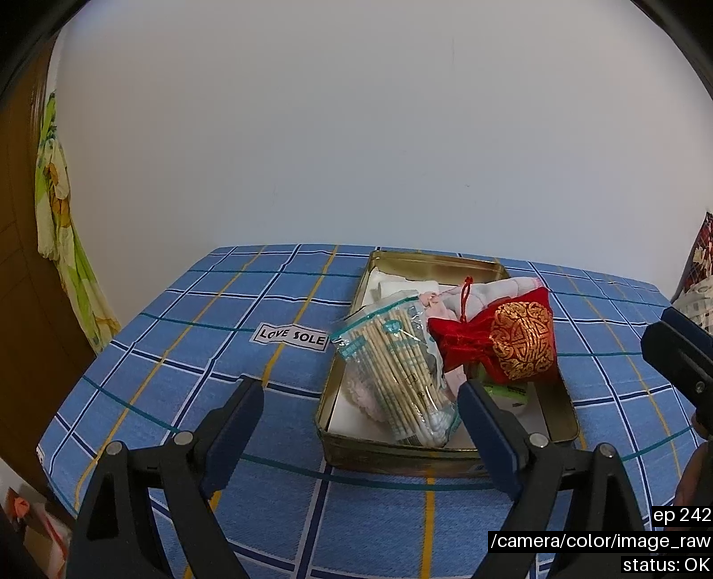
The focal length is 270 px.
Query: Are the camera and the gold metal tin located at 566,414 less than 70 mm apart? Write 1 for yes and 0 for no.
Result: 0
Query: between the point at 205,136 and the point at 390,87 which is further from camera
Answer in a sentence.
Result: The point at 205,136 is more distant.
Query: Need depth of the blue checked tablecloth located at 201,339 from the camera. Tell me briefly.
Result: Approximately 286 mm.
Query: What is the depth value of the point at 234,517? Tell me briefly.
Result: Roughly 129 mm from the viewpoint.
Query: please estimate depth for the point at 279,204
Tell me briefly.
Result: Estimated at 466 mm.
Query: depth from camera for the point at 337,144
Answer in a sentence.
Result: The point at 337,144 sits about 394 mm away.
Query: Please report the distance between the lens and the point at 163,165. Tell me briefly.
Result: 434 mm.
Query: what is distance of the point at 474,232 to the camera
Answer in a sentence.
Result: The point at 474,232 sits about 442 mm away.
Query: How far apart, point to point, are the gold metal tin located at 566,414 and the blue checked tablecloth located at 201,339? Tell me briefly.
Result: Around 368 mm.
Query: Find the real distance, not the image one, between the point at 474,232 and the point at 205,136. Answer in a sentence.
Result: My estimate is 546 mm.
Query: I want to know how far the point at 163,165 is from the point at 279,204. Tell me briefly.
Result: Roughly 315 mm in a straight line.
